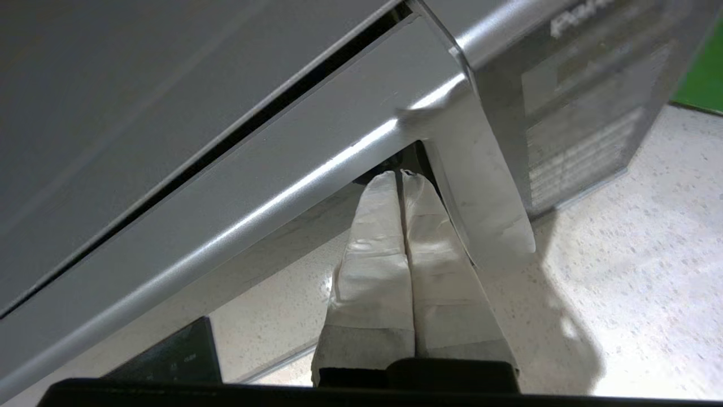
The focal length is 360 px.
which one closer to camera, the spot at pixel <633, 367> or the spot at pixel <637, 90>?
Should be the spot at pixel <637, 90>.
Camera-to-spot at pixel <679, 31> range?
Maybe 5.3 inches.
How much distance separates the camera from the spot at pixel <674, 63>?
It's roughly 6.1 inches from the lens.
